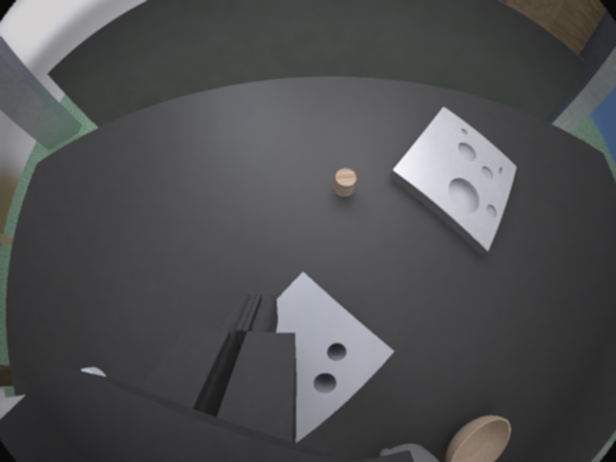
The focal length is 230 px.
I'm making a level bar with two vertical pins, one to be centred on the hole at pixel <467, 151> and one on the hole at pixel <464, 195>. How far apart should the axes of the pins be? 7.3 centimetres
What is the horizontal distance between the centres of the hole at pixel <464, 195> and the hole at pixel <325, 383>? 23.6 centimetres
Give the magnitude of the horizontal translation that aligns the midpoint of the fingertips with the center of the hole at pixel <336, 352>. 5.3 centimetres
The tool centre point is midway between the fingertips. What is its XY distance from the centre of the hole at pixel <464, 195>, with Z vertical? 23.7 centimetres
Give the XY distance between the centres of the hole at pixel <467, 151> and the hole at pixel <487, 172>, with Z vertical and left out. 4.0 centimetres
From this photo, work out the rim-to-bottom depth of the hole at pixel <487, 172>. 0.4 centimetres
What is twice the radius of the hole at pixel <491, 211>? 1.8 centimetres
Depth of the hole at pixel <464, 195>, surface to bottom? 0.9 centimetres
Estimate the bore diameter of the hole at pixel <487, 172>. 2.0 centimetres
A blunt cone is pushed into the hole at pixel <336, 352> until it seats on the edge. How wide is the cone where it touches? 1.3 centimetres
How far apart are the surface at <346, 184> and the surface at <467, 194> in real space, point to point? 15.9 centimetres
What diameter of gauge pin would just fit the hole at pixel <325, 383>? 1.5 centimetres
